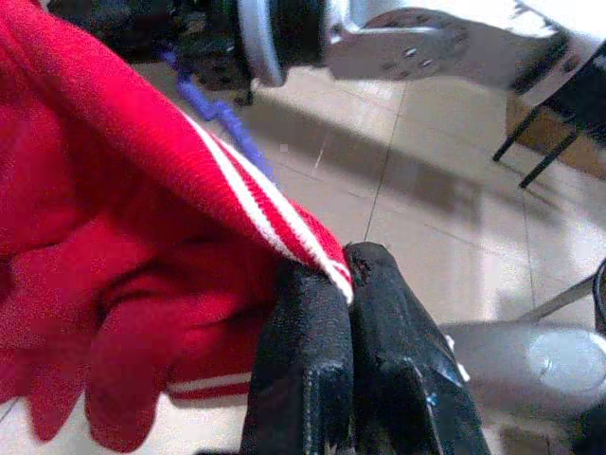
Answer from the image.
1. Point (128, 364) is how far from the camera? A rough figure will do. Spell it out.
Four inches
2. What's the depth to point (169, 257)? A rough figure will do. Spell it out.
Four inches
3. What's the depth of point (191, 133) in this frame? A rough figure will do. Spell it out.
Three inches
